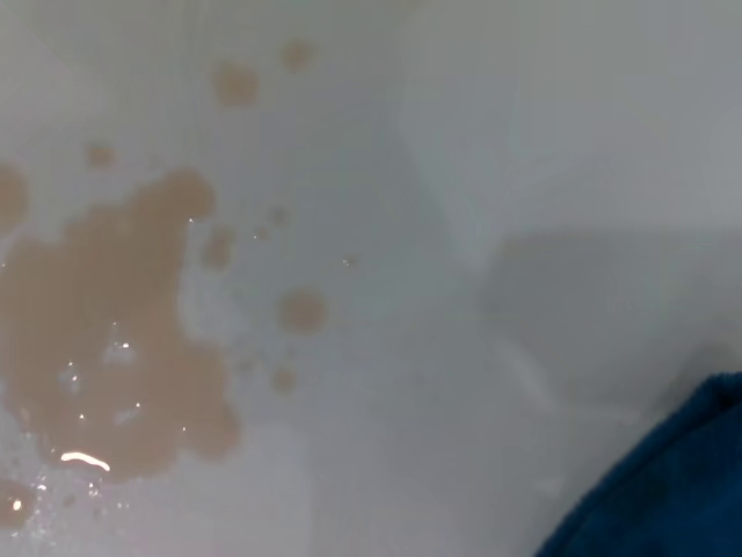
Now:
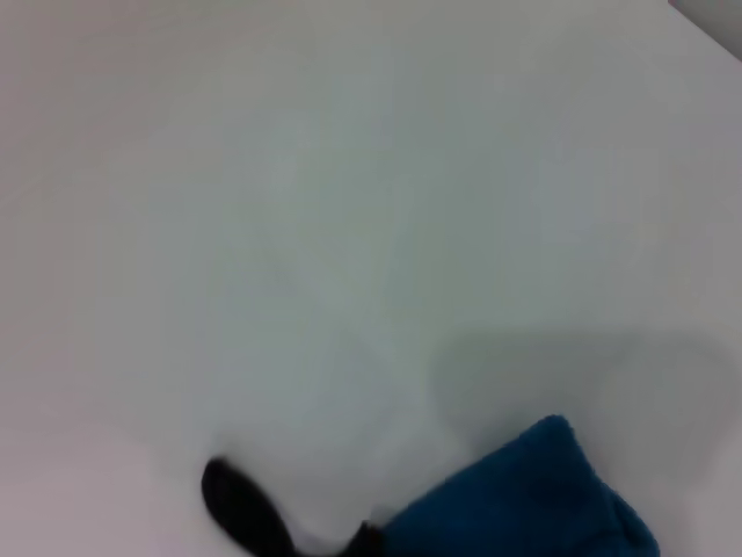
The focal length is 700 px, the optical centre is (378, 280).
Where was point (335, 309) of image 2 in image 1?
[680, 222]
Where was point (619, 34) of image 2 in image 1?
out of view
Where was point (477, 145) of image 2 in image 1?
out of view
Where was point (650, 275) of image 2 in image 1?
out of view
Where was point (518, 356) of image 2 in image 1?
out of view
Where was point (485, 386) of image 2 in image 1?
out of view
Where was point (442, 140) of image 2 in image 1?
out of view
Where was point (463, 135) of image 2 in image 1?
out of view
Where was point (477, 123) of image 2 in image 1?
out of view
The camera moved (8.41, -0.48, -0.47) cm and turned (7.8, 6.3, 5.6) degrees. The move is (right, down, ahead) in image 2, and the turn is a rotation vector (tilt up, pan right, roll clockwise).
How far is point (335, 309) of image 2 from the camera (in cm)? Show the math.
Same point in image 1: (680, 222)
Lens distortion: small
Without the rotation = (680, 222) rotated by (-7.8, -6.3, -5.6) degrees = (589, 294)
Shift in x = 589 − 335 = 254 px
Pixels from centre = 589 − 378 = 211 px
Depth = (focal length × move right − pixels from centre × move ahead) ÷ shift = (700 × 8.41 − 211 × (-0.47)) ÷ 254 = (5887 − (-99.17)) ÷ 254 = 5986.17 ÷ 254 = 23.6 cm
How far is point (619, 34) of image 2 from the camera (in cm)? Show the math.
Same point in image 1: out of view, so can't triangulate
Depth ≈ 30.5 cm
